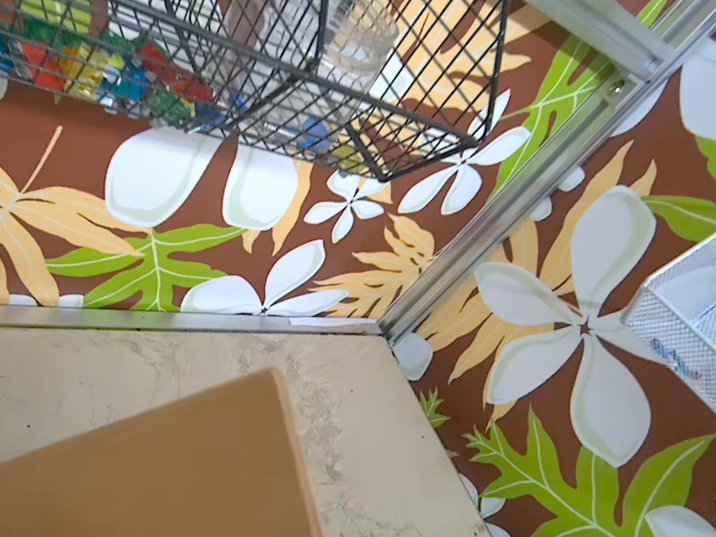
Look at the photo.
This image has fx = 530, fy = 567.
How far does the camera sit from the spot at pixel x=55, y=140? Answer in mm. 350 millimeters
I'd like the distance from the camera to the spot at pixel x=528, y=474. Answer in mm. 639 millimeters
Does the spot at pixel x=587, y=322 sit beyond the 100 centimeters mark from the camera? nope
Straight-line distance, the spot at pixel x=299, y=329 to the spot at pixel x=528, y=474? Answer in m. 0.300 meters
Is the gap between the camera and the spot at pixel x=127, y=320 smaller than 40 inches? yep
